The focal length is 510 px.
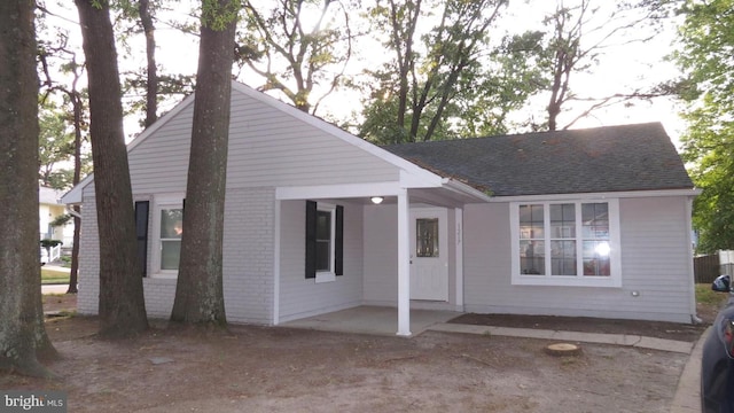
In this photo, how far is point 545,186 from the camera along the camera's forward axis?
10.6m

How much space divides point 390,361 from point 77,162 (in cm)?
1546

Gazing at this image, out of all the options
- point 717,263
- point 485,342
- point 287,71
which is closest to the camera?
point 485,342

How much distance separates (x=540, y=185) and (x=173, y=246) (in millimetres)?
7860

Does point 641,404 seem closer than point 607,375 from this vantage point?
Yes

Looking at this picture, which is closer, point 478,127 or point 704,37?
point 704,37

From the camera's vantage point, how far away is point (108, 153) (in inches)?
322

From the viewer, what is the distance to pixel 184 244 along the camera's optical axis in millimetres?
8258

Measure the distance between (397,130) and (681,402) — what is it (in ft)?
58.2

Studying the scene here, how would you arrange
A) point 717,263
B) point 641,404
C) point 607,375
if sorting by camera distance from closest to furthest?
1. point 641,404
2. point 607,375
3. point 717,263

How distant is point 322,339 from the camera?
820 centimetres

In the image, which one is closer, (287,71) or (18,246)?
(18,246)

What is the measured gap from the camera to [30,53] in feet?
19.6

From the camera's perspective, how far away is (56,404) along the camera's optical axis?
478 centimetres

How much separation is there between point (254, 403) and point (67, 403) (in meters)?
1.76

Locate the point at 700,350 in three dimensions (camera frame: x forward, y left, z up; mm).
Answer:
(7238, -4748, -2051)

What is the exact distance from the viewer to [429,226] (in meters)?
12.1

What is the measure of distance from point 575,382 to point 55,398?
5.41 m

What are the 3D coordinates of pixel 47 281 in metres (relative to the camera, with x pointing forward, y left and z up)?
(22.06, 13.87, -3.26)

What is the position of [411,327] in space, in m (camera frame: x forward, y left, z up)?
(9.14, -0.79, -2.18)

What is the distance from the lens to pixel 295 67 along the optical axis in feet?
76.5

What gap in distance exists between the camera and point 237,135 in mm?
10312

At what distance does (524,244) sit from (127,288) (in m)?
7.76
